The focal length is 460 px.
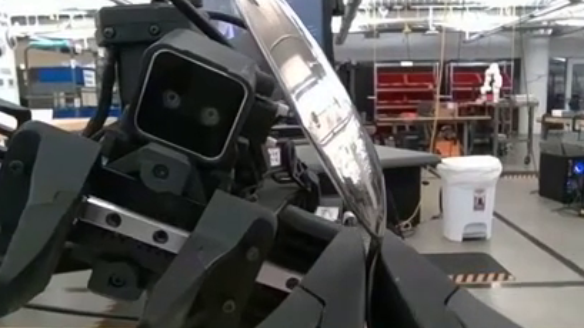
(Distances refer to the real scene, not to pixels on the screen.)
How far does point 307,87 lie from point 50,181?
0.12m

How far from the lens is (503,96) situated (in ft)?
16.09

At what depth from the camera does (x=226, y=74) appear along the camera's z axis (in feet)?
0.68

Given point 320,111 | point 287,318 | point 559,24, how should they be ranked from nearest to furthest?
point 287,318
point 320,111
point 559,24

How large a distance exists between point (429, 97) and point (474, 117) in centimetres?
53.9

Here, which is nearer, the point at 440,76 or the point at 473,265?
the point at 473,265

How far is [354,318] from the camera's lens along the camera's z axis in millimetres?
64

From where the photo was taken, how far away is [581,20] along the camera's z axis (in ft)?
15.32

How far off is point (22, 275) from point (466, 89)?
5245 mm

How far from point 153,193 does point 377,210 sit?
0.13m

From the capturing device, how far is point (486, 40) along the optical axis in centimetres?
491.0

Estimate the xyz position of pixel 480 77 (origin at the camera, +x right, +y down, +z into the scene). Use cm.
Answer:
(206.1, -94.3, 489.2)

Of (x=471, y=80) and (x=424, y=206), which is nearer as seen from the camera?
(x=424, y=206)

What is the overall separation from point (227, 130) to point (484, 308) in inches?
6.25

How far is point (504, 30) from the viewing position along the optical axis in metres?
4.84

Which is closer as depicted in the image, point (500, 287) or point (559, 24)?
point (500, 287)

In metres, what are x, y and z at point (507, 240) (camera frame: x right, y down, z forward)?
(1.617, 0.572, 3.323)

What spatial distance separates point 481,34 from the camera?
4.89 m

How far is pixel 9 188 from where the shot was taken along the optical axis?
0.606ft

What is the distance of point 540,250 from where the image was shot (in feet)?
10.15

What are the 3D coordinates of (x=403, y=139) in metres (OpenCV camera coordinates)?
(1.264, -0.281, 5.125)

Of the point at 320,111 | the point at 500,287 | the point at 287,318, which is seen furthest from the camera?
the point at 500,287

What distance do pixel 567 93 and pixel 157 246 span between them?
556.3 centimetres
